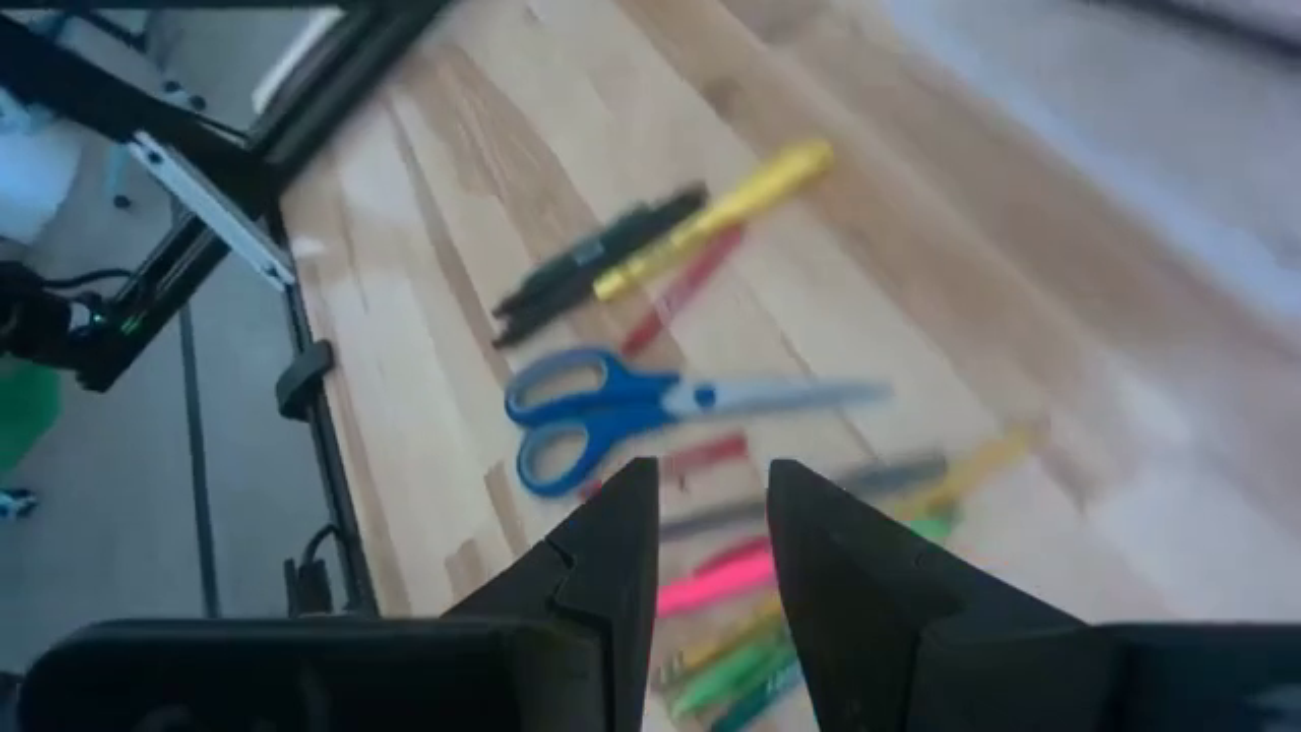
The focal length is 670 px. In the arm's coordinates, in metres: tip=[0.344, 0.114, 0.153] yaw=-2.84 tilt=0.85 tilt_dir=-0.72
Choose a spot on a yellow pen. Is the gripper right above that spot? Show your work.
Yellow pen: pixel (801, 161)
Spot straight below the gripper: (908, 549)
Error right in the picture ~ -0.026 m
Error up in the picture ~ 0.178 m
Picture right, in the arm's axes = (cos(yaw), sin(yaw)) = (cos(-2.84), sin(-2.84)) = (-0.955, -0.297)
Picture up, in the arm's axes = (-sin(yaw), cos(yaw)) = (0.297, -0.955)
Move = error right * picture right + error up * picture up = -0.026 * (-0.955, -0.297) + 0.178 * (0.297, -0.955) = (0.078, -0.162) m
New position = tip + move = (0.344, 0.114) + (0.078, -0.162) = (0.422, -0.048) m
Distance to move = sqrt(0.078**2 + (-0.162)**2) = 0.180 m
Lined up (within 0.02 m)? 0.180 >= 0.02, so no
